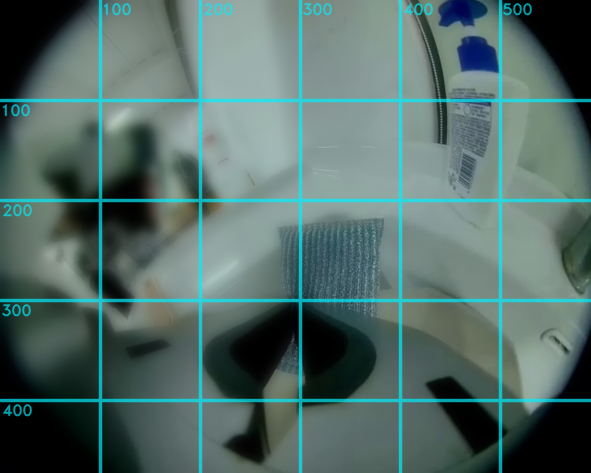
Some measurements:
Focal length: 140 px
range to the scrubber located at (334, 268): 0.108 meters
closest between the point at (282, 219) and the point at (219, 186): the point at (282, 219)
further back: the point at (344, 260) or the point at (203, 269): the point at (203, 269)
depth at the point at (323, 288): 0.108 meters
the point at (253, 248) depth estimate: 0.191 meters
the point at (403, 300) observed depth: 0.116 meters
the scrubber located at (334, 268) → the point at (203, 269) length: 0.210 meters
